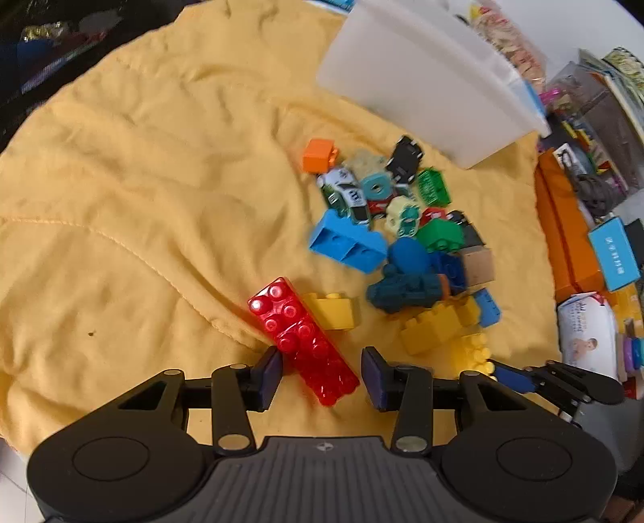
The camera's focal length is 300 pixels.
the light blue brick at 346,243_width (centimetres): 3
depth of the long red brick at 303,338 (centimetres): 14
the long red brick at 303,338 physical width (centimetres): 2
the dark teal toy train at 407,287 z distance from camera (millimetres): 201
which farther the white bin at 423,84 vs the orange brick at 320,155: white bin
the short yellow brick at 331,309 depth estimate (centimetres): 18
